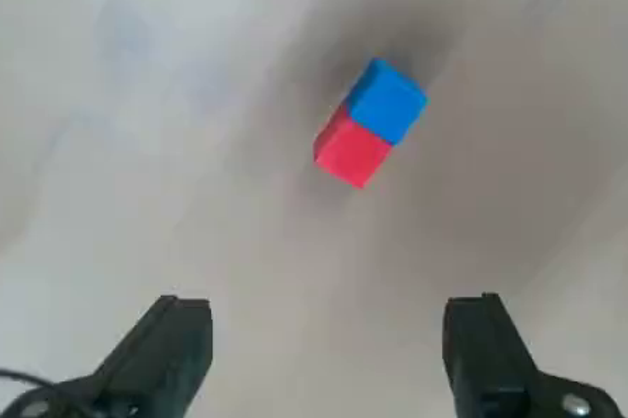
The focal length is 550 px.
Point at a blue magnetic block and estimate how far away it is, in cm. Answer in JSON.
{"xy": [387, 99], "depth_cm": 32.4}
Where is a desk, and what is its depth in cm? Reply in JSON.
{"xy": [126, 2], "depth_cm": 31.9}
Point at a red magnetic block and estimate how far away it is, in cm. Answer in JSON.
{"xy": [354, 149], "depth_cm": 33.2}
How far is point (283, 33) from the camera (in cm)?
33.6
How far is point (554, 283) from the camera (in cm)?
42.2
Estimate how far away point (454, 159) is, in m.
0.377
